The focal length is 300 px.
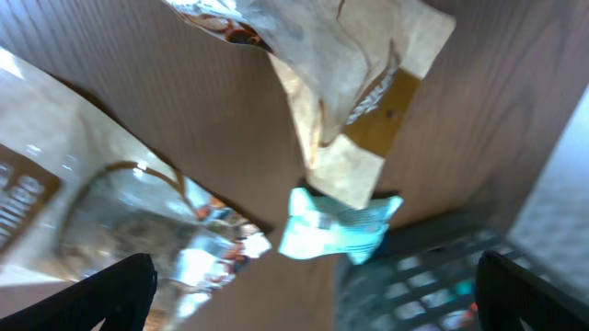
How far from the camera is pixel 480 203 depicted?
40.3 cm

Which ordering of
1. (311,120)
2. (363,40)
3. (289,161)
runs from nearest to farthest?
(363,40) < (311,120) < (289,161)

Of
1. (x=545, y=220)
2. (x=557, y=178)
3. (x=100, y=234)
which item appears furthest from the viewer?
(x=545, y=220)

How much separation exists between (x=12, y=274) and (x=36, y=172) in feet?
0.197

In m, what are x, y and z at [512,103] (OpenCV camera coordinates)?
(0.223, -0.065, 0.307)

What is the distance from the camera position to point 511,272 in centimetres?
7.7

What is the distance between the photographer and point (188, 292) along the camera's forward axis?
10.34 inches

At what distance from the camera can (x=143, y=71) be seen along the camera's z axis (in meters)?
0.181

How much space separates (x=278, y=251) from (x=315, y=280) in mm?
90

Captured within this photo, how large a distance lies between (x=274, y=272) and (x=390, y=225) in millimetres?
150

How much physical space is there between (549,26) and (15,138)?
40.9 centimetres

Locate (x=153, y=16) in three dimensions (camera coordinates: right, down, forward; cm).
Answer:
(-8.1, -8.4, 16.6)

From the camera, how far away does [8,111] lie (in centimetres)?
16.2

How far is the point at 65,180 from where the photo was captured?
17.4 centimetres

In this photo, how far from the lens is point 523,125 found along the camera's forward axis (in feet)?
1.098

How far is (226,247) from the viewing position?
0.875ft

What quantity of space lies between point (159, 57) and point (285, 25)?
89 millimetres

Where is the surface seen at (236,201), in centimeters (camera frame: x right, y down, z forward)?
(-5.3, 3.2, 26.3)

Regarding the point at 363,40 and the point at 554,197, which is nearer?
the point at 363,40

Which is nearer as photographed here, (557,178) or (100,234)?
(100,234)

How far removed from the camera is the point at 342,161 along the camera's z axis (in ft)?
0.725

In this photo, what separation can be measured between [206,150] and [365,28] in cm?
13.8

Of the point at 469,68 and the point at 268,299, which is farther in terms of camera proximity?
the point at 268,299
